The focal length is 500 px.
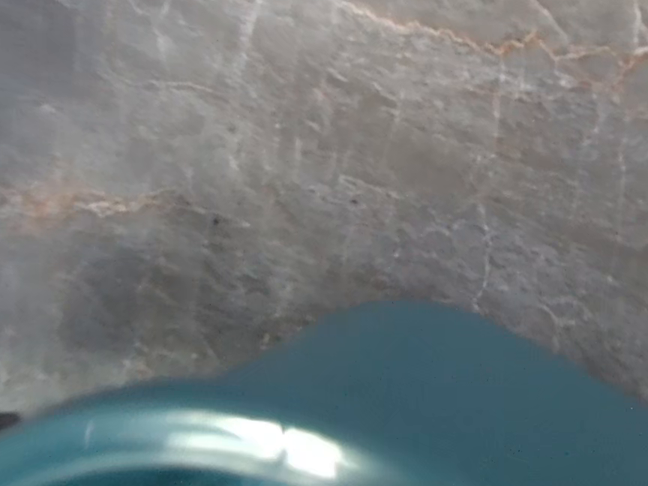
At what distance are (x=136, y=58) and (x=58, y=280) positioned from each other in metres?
0.055

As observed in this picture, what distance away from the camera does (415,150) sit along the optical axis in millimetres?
105

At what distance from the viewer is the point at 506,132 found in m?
0.096

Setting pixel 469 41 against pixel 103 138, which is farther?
pixel 103 138

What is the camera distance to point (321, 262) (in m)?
0.119

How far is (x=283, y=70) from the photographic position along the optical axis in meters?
0.114

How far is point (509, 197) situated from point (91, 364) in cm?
11.0

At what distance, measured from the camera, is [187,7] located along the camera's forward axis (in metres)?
0.122

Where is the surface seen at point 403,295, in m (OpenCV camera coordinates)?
(0.018, 0.010, 0.112)

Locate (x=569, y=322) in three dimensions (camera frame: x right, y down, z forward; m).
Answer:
(0.050, 0.016, 0.097)

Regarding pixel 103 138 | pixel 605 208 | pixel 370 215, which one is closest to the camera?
pixel 605 208

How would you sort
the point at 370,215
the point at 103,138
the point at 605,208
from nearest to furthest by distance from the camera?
1. the point at 605,208
2. the point at 370,215
3. the point at 103,138

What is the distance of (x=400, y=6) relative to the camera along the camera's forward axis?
0.101m

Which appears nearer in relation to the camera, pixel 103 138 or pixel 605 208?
pixel 605 208

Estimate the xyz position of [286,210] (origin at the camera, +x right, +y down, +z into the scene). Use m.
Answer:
(-0.007, -0.007, 0.120)

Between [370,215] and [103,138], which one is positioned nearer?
[370,215]

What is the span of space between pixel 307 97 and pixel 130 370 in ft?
0.253

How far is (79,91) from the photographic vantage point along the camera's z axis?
13.8cm

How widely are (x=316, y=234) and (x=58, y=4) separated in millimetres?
79

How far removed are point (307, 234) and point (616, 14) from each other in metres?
0.078

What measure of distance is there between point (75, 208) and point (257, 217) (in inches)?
1.86

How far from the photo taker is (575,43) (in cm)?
8.6

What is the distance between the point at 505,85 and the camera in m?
0.094
